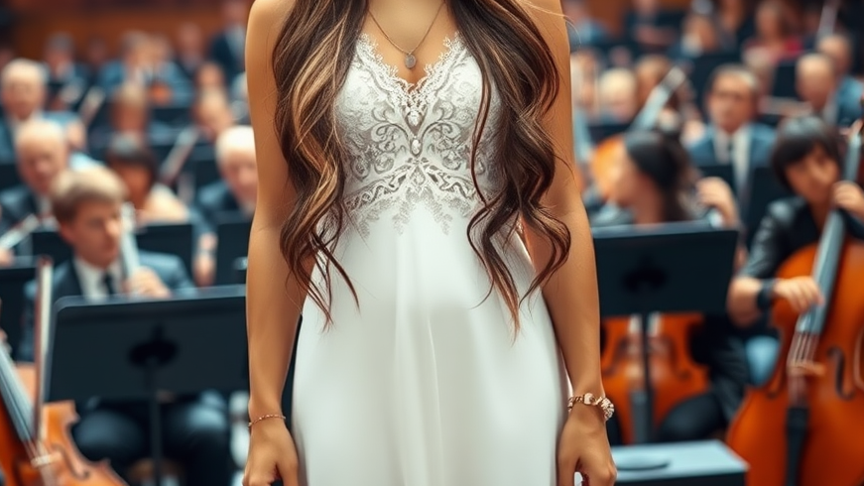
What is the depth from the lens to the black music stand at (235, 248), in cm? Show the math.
Edge pixels: (234, 212), (233, 284)
True size across the view ≈ 22.1 cm
Apparent size = √((234 - 233)² + (284 - 212)²) = 72 px
Focal length ≈ 1250 px
Depth = focal length × true size / apparent size = 1250 × 22.1 / 72 = 383.7 cm
